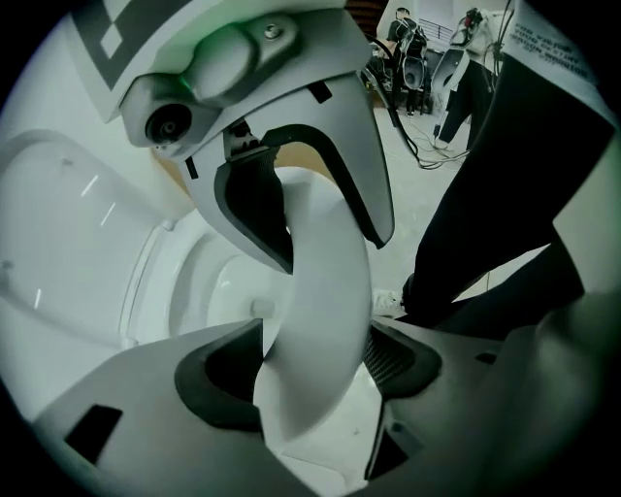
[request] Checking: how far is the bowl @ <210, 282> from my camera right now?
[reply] Approx. 37.3 cm.
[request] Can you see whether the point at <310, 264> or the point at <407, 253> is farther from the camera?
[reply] The point at <407, 253>.
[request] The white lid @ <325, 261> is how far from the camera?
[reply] Approx. 8.1 cm.
